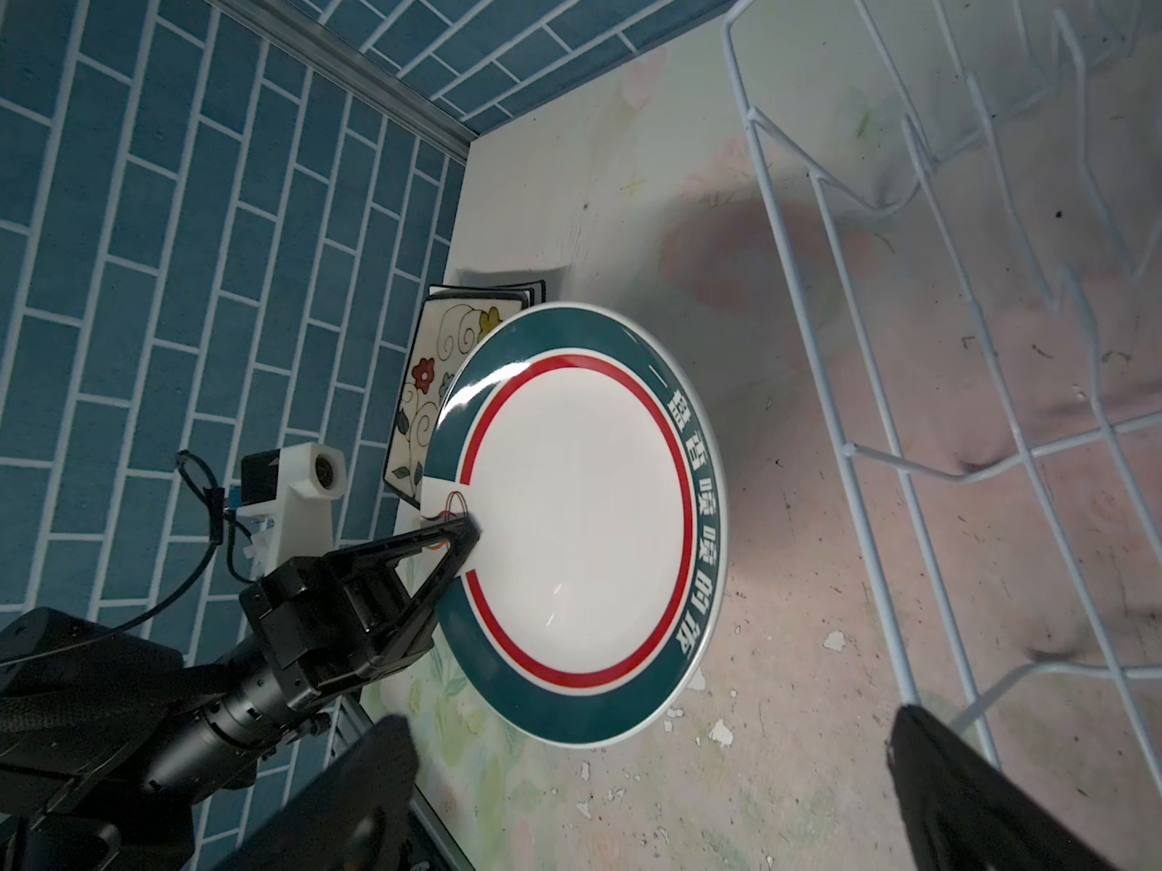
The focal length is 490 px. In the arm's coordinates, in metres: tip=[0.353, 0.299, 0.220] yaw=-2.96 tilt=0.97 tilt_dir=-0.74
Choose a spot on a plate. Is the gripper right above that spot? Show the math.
Plate: at (572, 446)
Going straight down, the gripper lands at: (913, 644)
Error right in the image ≈ -0.119 m
Error up in the image ≈ 0.093 m
Image right, in the arm's axes = (cos(yaw), sin(yaw)) = (cos(-2.96), sin(-2.96)) = (-0.984, -0.181)
Image up, in the arm's axes = (-sin(yaw), cos(yaw)) = (0.181, -0.984)
Move = error right · image right + error up · image up = -0.119 · (-0.984, -0.181) + 0.093 · (0.181, -0.984) = (0.134, -0.070) m
Target = tip + move = (0.353, 0.299) + (0.134, -0.070) = (0.487, 0.229) m
Distance to move = √(0.134² + (-0.070)²) = 0.151 m
Lined up (within 0.02 m)? 0.151 ≥ 0.02, so no
